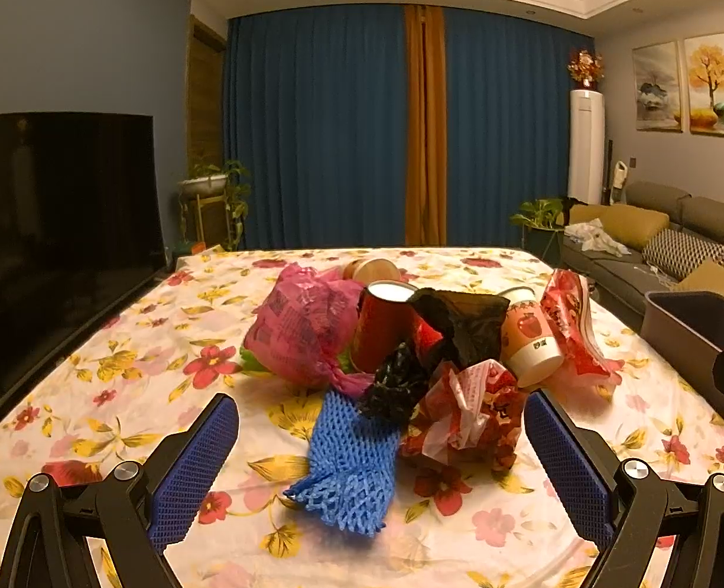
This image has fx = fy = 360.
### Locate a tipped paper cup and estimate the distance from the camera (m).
x=531, y=340, 0.294 m

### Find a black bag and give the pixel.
x=460, y=322

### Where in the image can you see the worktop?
x=90, y=393

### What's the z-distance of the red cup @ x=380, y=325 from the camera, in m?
0.323 m

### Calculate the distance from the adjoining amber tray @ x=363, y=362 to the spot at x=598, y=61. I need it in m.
I can't spot any adjoining amber tray.

